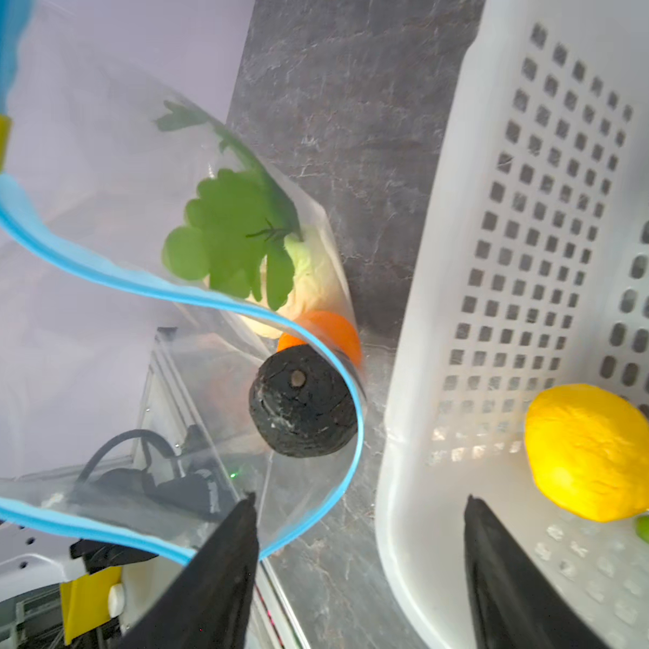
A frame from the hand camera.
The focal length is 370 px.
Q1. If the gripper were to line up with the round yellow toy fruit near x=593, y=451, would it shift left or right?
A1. right

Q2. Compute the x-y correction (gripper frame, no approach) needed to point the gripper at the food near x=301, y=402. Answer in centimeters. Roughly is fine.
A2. 3 left; 4 down

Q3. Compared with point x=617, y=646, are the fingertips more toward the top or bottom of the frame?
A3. top

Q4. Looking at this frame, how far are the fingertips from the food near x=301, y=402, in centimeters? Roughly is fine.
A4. 10

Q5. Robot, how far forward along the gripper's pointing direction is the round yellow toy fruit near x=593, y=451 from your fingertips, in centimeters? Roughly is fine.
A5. 4

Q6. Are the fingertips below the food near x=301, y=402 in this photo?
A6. yes

